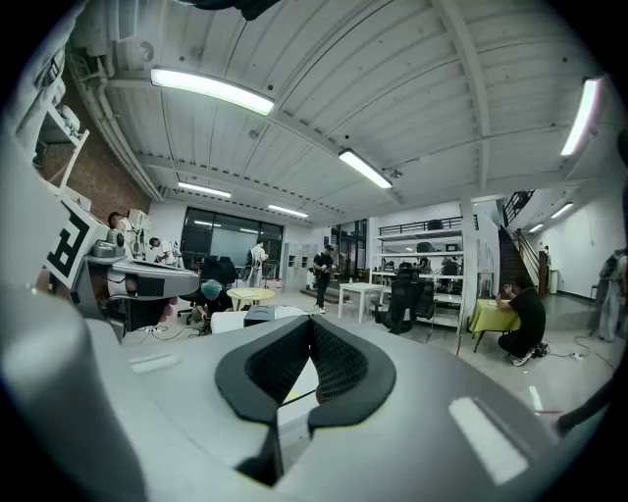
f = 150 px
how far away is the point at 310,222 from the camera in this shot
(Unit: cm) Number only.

564.5

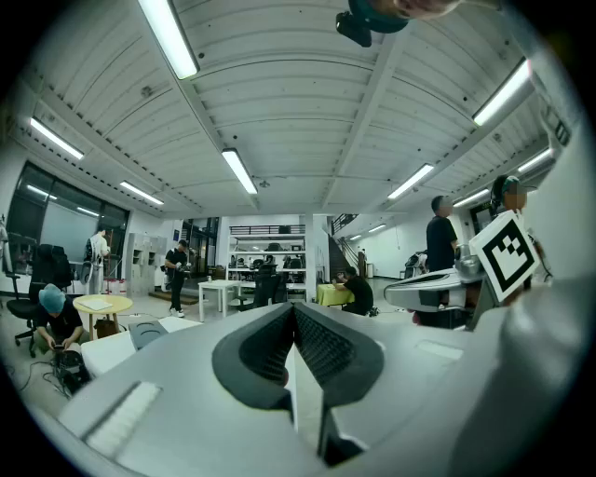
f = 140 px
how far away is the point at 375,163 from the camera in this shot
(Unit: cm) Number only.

228.0

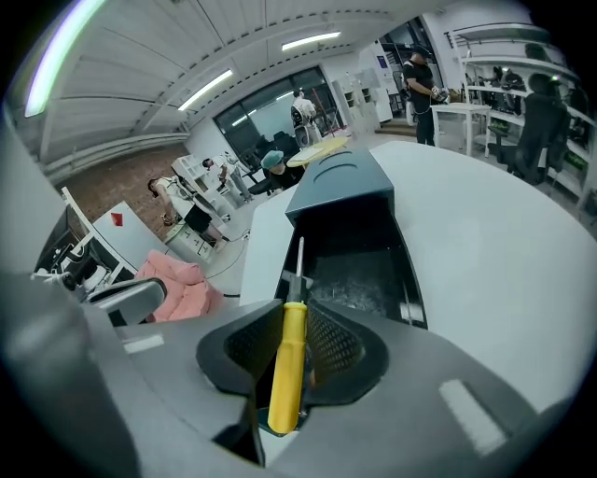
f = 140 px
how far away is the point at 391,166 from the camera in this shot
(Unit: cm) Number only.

30.5

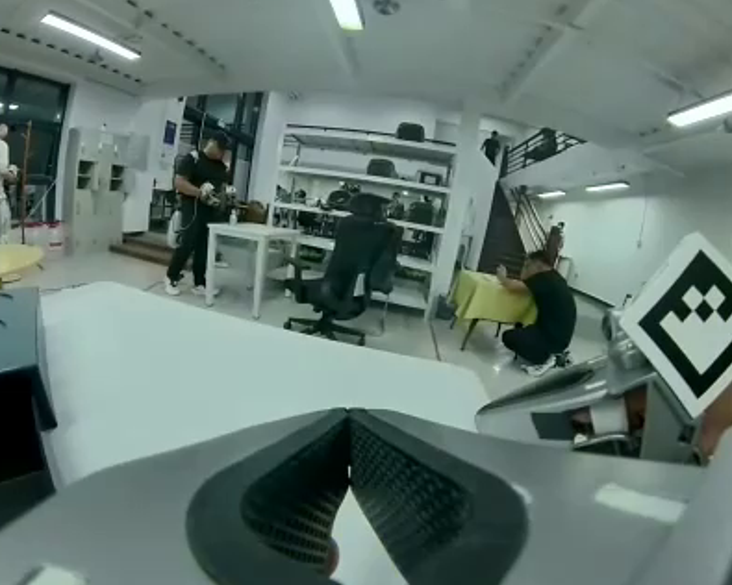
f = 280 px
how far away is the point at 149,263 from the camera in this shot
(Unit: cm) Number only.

326.1

